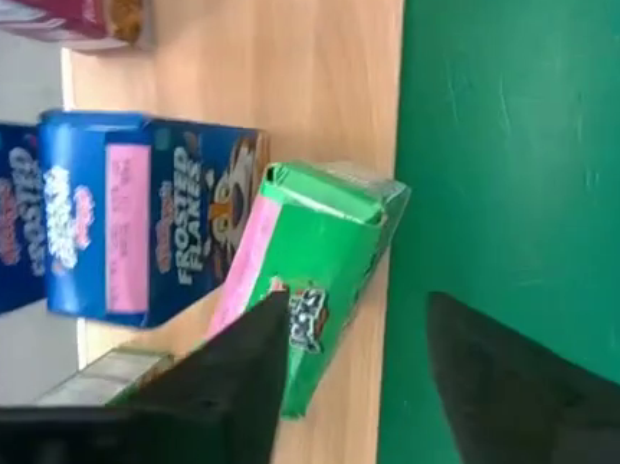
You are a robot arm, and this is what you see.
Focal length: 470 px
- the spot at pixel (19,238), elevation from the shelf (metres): 0.103
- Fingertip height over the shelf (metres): 0.146
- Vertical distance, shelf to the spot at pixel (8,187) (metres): 0.105
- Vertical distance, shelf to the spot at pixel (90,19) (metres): 0.053
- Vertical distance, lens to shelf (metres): 0.251
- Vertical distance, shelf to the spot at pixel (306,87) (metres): 0.000
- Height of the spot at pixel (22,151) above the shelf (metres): 0.097
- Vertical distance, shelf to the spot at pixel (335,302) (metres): 0.124
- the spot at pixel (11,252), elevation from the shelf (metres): 0.107
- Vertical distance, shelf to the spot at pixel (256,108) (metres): 0.000
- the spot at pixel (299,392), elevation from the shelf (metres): 0.125
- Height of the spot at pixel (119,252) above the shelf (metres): 0.123
